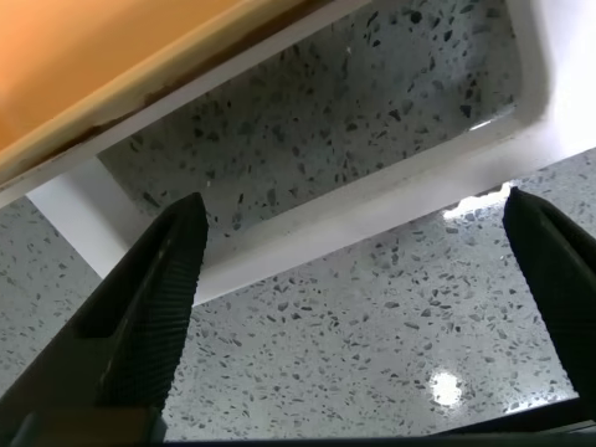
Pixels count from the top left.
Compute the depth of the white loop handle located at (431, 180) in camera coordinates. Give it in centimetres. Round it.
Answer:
10 centimetres
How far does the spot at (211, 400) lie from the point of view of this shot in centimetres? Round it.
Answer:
19 centimetres
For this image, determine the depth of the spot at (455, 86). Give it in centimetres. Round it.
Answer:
12 centimetres
